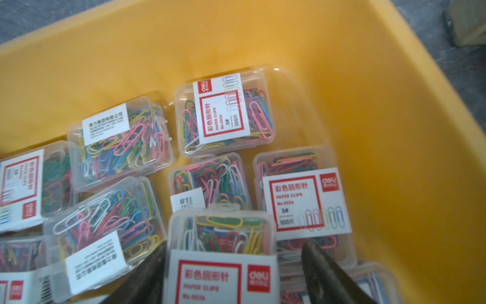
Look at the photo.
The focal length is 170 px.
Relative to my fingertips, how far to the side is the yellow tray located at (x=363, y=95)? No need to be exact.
7 centimeters right
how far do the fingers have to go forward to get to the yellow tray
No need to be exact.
Approx. 3 centimeters
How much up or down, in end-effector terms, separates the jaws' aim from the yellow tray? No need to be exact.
7 centimeters up
